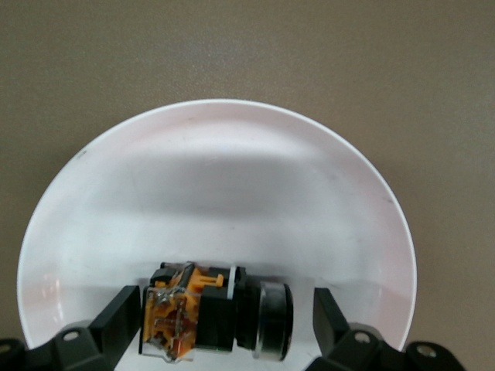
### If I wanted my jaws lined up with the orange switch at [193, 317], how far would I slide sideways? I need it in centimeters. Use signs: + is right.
-1.4

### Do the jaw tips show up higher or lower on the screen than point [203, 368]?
higher

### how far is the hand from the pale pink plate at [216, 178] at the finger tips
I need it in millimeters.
66

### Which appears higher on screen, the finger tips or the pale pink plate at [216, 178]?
the pale pink plate at [216, 178]

